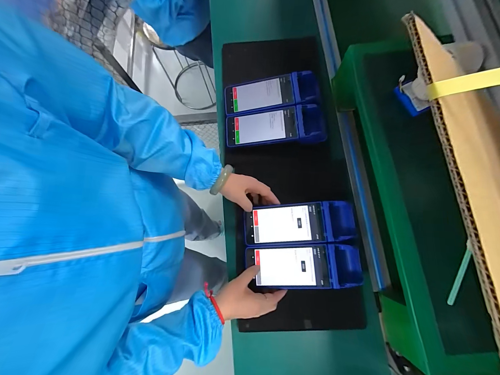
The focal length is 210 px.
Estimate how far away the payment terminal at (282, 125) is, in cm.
48.0
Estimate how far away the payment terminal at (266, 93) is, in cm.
49.6
